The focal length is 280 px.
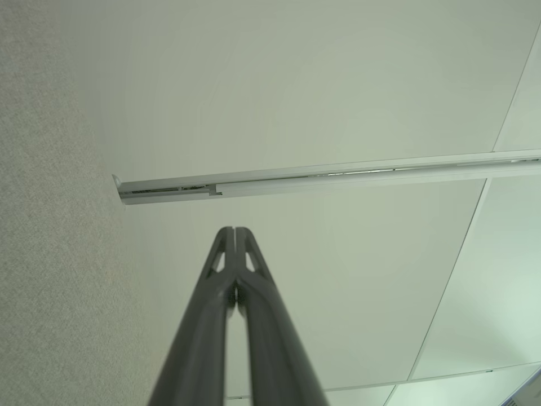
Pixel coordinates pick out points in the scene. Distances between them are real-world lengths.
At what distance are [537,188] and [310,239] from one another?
726mm

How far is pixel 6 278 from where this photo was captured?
160 mm

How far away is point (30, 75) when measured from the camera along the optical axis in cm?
21.5

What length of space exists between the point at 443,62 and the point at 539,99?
32.0cm

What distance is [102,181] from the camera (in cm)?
33.6

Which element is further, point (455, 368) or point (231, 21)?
point (455, 368)

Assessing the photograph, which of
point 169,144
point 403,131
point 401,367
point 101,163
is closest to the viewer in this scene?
point 101,163

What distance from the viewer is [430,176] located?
0.816 meters

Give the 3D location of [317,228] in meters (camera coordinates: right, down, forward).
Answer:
(0.142, 0.077, 0.846)

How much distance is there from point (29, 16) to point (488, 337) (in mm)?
1786

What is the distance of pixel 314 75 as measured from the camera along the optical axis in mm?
653

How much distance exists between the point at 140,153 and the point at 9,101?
0.501m

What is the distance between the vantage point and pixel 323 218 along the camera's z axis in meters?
0.833

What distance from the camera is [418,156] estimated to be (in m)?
0.799

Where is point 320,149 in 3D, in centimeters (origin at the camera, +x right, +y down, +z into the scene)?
(13.2, -13.9, 74.3)

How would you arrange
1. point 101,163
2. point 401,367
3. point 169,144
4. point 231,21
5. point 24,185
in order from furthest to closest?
point 401,367, point 169,144, point 231,21, point 101,163, point 24,185

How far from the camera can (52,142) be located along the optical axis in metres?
0.233

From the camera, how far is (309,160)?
2.468 ft

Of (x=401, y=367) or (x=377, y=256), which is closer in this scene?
(x=377, y=256)

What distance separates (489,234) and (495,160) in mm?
275

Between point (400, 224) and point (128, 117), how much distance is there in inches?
32.42

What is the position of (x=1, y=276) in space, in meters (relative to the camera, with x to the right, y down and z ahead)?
(-0.174, 0.047, 0.156)

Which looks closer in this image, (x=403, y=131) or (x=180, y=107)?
(x=180, y=107)
